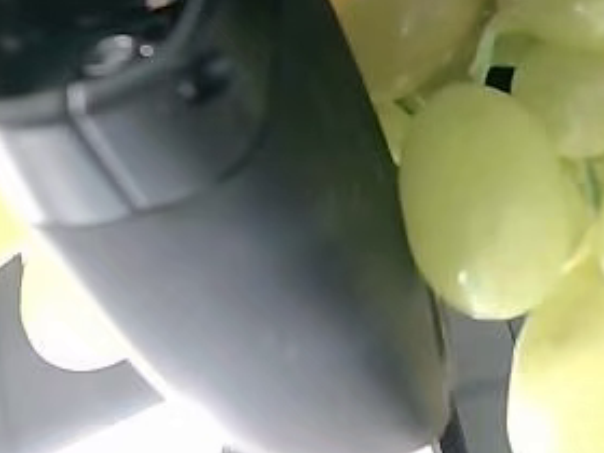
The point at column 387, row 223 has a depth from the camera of 3.5 inches.
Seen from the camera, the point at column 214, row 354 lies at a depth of 3.3 inches.
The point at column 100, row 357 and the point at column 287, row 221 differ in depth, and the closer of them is the point at column 287, row 221.
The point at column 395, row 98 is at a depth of 3.8 inches.
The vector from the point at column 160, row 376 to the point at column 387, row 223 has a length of 1.3 inches.
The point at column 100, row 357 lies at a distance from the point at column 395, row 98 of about 2.5 inches.
